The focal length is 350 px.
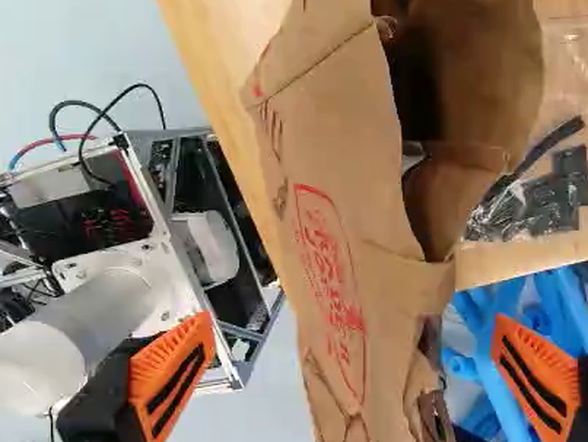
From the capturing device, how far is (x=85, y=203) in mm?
969

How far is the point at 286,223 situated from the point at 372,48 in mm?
274

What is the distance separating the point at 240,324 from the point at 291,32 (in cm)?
83.2

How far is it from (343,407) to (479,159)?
0.245m

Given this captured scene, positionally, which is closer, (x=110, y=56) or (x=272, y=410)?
(x=110, y=56)

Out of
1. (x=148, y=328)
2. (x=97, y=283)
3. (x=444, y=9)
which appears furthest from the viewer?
(x=148, y=328)

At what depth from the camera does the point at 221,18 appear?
1.294ft

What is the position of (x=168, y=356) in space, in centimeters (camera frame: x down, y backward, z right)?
(5.5, -14.7, -4.9)

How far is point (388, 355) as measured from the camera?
147mm

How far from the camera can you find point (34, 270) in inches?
30.40

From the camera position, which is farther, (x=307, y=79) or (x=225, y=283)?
(x=225, y=283)

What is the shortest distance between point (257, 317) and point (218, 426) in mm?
940

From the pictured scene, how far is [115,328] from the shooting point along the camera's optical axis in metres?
0.606

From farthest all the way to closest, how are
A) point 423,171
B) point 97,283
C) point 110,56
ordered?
point 110,56, point 97,283, point 423,171

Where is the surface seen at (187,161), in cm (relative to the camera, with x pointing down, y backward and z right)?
(-11.9, -76.4, -21.0)

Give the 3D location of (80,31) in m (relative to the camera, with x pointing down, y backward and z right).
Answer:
(-0.547, -1.153, -0.608)

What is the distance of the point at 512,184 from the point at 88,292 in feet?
2.125

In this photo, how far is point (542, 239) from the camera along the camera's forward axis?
375 millimetres

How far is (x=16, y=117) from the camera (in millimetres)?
1287

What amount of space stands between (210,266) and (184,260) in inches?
4.51

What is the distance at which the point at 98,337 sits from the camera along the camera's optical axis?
573mm

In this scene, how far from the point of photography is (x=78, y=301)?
593mm

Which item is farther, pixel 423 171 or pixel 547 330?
pixel 547 330
